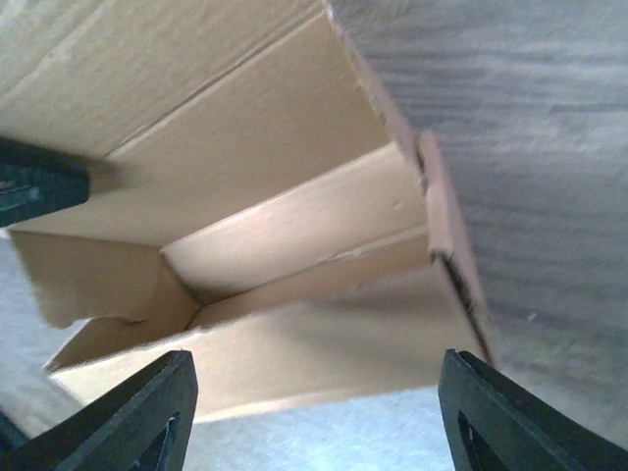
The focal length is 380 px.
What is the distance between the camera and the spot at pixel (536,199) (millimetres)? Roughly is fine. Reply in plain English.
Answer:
The spot at pixel (536,199) is at a depth of 180 millimetres.
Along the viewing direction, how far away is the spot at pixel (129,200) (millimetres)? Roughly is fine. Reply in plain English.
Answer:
Along the camera's viewing axis, the spot at pixel (129,200) is 169 millimetres out.
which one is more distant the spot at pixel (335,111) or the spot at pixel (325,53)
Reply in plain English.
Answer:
Comparing how far the spot at pixel (335,111) and the spot at pixel (325,53) are from the camera, the farther is the spot at pixel (335,111).
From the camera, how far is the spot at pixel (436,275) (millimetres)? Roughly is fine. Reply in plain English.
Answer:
Along the camera's viewing axis, the spot at pixel (436,275) is 97 millimetres out.
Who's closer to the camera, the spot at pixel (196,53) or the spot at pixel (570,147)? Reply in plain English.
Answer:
The nearer to the camera, of the spot at pixel (196,53) and the spot at pixel (570,147), is the spot at pixel (196,53).
